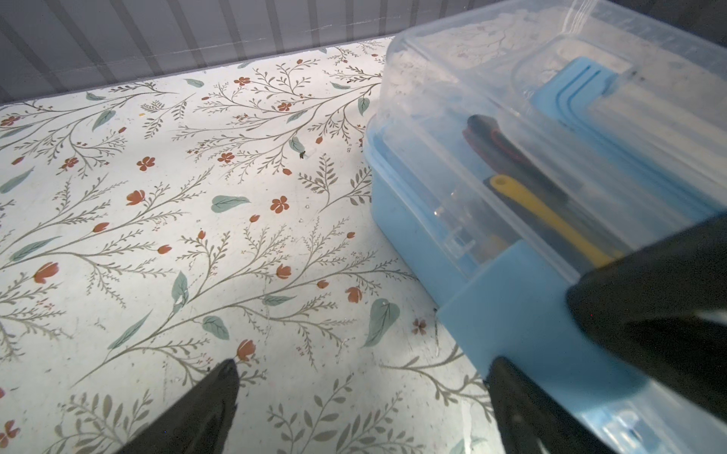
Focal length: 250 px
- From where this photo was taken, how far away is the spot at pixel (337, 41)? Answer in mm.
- Approximately 410 mm.
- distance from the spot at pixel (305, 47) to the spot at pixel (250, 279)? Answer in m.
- About 0.366 m.
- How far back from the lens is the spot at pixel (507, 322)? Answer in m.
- Depth: 0.093 m.
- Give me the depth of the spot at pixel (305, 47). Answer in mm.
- I'd say 398 mm.
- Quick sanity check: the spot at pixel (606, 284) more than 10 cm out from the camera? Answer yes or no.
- no
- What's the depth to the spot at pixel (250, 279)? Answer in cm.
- Looks like 18.9 cm.
